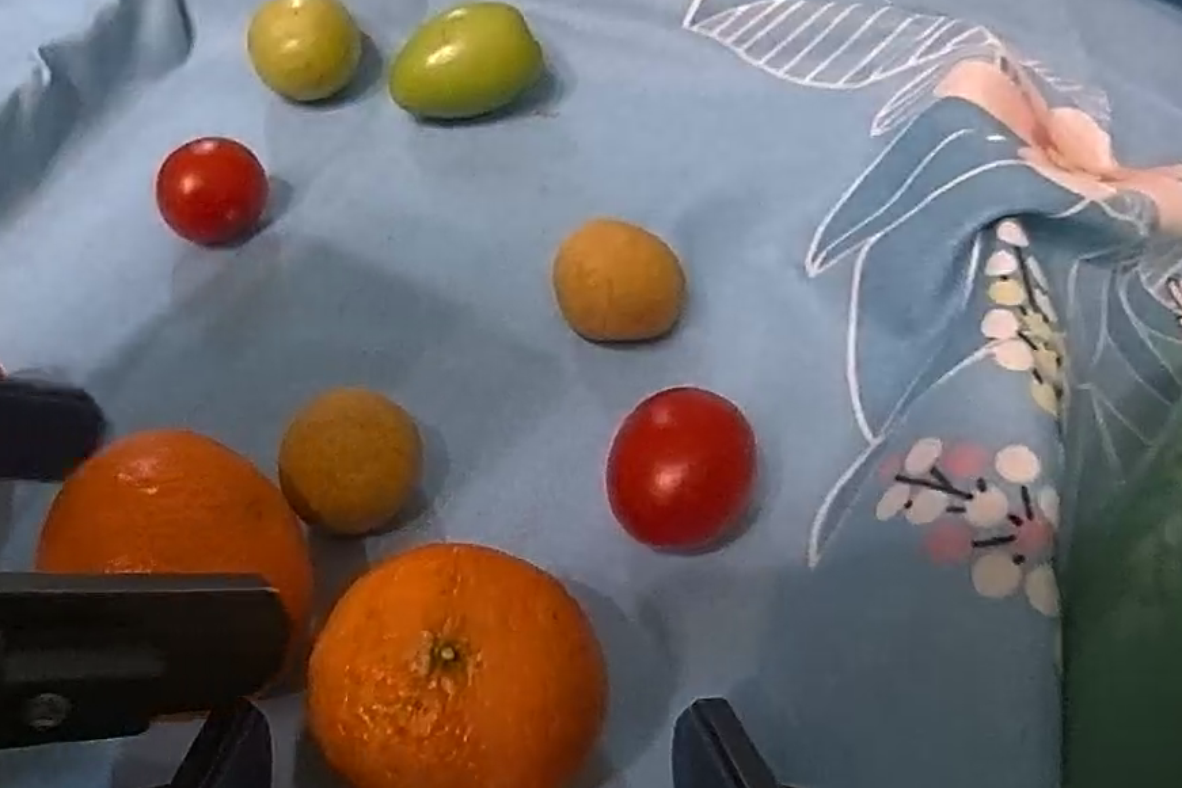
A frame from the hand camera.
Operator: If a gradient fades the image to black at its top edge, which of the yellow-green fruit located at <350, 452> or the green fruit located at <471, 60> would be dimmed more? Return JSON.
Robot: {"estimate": "the green fruit"}
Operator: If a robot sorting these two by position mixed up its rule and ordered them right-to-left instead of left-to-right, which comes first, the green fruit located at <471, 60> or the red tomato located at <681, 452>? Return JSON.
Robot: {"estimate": "the red tomato"}
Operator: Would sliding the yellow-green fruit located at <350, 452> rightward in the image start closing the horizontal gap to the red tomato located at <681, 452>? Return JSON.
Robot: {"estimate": "yes"}
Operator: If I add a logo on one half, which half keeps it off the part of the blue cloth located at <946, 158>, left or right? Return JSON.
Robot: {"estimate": "left"}
